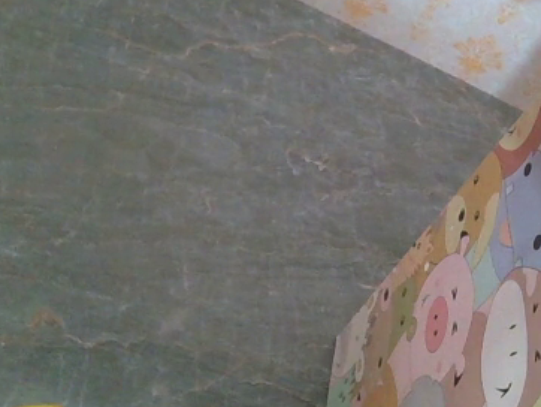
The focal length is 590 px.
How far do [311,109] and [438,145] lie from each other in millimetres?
134

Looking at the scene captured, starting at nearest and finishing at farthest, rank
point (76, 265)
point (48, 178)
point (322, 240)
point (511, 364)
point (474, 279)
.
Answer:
point (511, 364) < point (474, 279) < point (76, 265) < point (48, 178) < point (322, 240)

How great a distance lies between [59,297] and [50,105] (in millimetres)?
162

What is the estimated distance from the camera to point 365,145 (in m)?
0.543

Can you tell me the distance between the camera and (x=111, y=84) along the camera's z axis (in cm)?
50.0

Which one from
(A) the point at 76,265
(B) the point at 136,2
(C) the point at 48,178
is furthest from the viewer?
(B) the point at 136,2

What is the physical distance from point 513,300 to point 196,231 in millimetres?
278

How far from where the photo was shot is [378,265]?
465 mm

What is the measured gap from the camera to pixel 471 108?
24.55 inches

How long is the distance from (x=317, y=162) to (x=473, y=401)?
12.89 inches

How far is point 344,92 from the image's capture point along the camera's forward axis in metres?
0.578

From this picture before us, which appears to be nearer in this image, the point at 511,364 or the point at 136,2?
the point at 511,364

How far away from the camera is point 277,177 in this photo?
0.490m

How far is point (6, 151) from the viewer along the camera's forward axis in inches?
17.16

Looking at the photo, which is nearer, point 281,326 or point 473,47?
point 281,326

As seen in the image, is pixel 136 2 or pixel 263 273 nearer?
pixel 263 273

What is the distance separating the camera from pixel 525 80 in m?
0.626

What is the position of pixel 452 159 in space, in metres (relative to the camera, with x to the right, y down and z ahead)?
(0.180, -0.044, 0.566)

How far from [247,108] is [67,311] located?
23.5cm

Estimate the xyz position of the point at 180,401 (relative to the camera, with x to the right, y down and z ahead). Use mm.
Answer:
(-54, 120, 366)

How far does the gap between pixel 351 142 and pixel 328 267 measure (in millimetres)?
139

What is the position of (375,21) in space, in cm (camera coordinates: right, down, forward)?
(11.6, -20.0, 63.6)

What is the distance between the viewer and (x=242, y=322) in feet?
1.336
